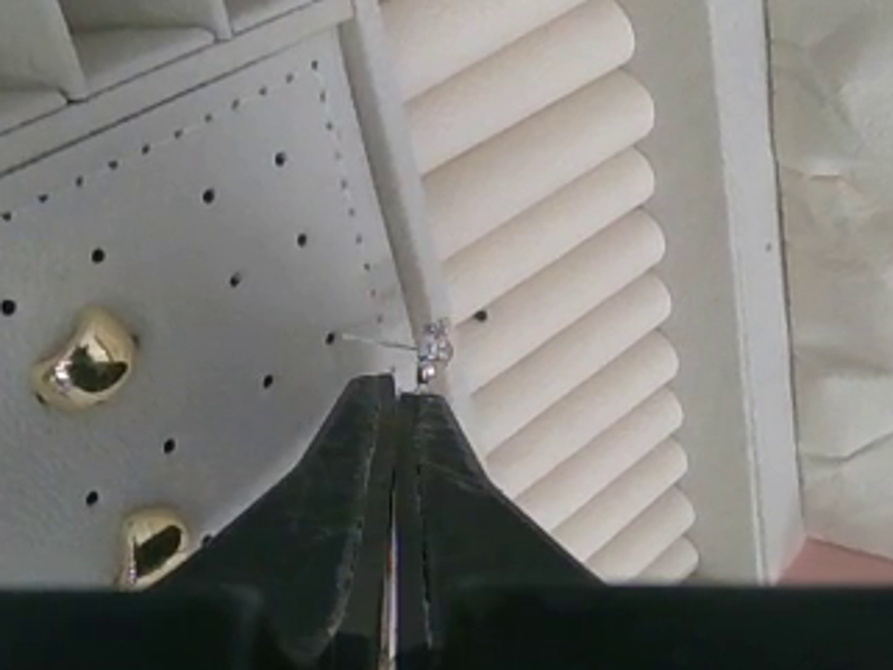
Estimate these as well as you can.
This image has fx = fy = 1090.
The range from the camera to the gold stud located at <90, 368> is 13 cm.
